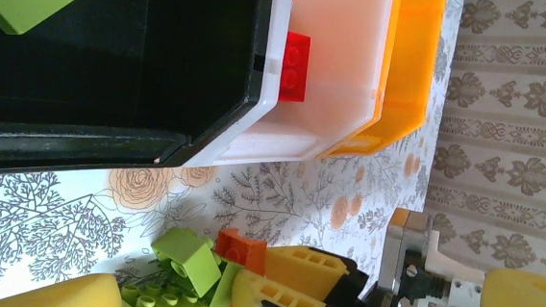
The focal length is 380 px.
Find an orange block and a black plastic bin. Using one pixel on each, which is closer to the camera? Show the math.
Orange block: pixel (242, 250), depth: about 25.2 cm
Black plastic bin: pixel (146, 67), depth: about 19.5 cm
Comparison: 19.5 < 25.2
Closer: black plastic bin
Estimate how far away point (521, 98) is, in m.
0.67
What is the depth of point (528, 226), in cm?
66.1
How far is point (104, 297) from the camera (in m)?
0.09
